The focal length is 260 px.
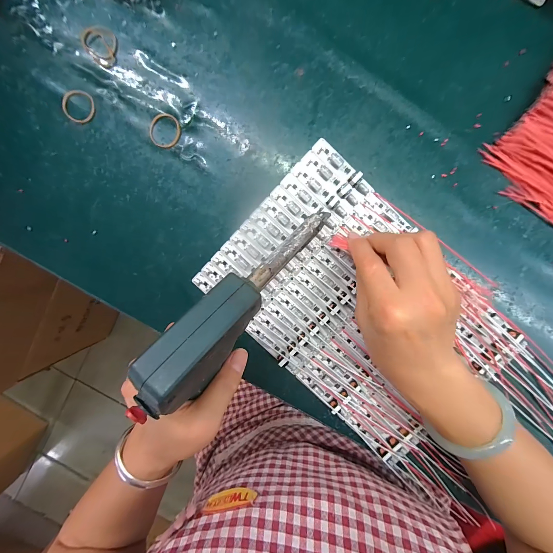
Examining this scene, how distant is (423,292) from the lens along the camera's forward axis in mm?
173

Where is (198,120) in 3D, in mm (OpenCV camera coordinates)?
(-76, -152, 252)

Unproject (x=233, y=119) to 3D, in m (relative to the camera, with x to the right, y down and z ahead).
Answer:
(-0.042, -0.153, 0.251)

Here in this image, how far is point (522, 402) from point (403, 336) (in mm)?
220

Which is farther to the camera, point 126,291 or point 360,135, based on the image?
point 126,291

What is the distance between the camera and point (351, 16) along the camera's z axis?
0.237 metres

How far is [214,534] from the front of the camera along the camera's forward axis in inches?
6.87

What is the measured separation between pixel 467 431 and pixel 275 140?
0.995 feet

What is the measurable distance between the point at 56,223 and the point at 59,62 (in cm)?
15.5

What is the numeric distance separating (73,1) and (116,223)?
0.208m

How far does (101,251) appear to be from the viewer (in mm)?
274

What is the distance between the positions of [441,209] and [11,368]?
0.946 m

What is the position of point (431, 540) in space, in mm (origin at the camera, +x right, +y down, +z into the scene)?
(105, 179, 174)

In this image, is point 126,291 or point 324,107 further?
point 126,291

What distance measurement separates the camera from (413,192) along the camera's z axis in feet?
0.830

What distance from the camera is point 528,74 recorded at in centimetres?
23.5

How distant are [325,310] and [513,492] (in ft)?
0.713

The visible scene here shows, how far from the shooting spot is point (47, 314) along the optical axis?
65.9 cm

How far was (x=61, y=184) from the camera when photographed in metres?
0.264

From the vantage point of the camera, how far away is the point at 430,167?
0.249 metres
